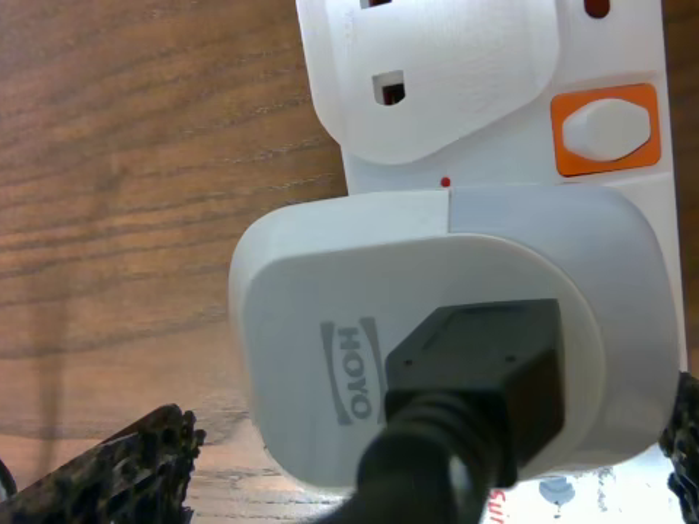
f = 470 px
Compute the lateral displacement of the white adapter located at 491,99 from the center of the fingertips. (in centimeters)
1.5 cm to the right.
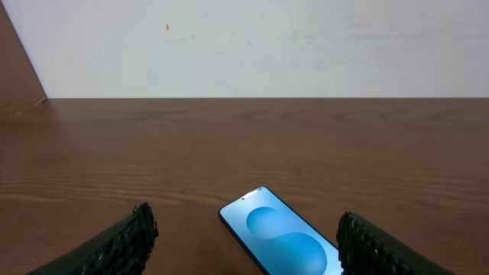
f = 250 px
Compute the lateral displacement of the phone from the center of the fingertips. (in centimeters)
4.5 cm to the right.
